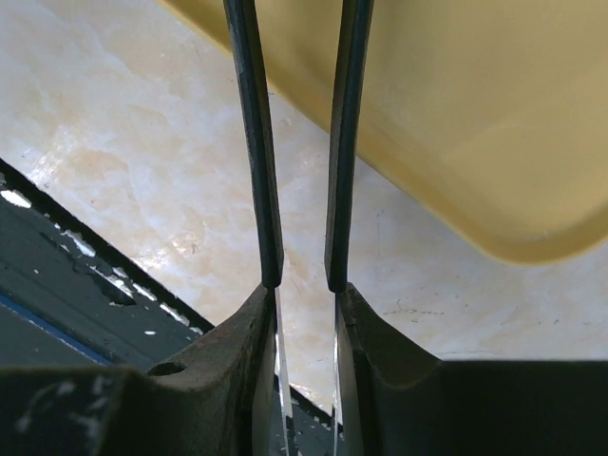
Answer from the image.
> From where this photo was taken, how far away is the spot at (52, 324)?
22.8 cm
> I want to know how far the spot at (84, 213) is from the camera.
18.8 cm
> Which has the lower depth value, the spot at (142, 283) or the spot at (579, 180)?
The spot at (579, 180)
> From the camera, how far is the spot at (213, 70)?
15.0 cm
> Estimate depth: the spot at (507, 50).
13.2 cm
> From where this photo was taken, how far away is the spot at (537, 150)?
15.1 cm
> Compute the norm of the vector from the spot at (507, 50) to the spot at (537, 150).
4.1 cm
> Quick check: how far is the spot at (579, 180) from the spot at (52, 324)?
26.5 cm
